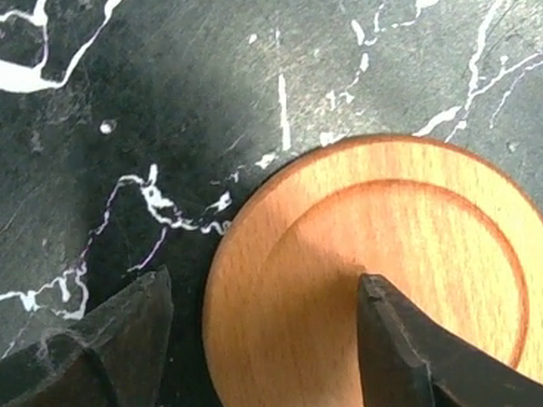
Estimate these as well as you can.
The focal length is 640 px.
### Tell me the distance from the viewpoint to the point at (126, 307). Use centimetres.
11.8 centimetres.

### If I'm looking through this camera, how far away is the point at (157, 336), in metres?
0.133 metres.

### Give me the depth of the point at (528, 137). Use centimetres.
15.8 centimetres.

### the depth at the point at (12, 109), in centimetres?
14.7 centimetres.

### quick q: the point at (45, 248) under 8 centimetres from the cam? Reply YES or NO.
NO.

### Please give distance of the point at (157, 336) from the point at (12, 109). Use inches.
2.4 inches.

